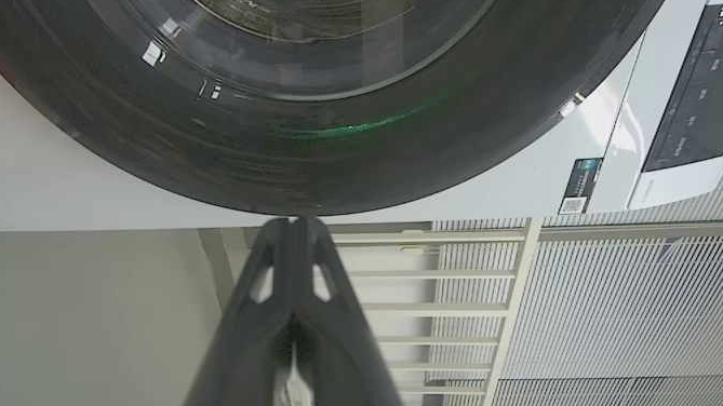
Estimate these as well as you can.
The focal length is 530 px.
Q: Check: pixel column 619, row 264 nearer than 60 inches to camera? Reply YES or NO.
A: NO
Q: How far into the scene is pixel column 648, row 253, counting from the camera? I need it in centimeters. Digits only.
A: 207.3
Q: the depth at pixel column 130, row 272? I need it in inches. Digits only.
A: 46.0
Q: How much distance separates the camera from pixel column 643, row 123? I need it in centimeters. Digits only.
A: 48.7
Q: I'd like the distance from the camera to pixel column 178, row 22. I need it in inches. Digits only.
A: 16.3
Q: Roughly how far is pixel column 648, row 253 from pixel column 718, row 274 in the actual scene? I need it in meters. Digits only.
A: 0.302
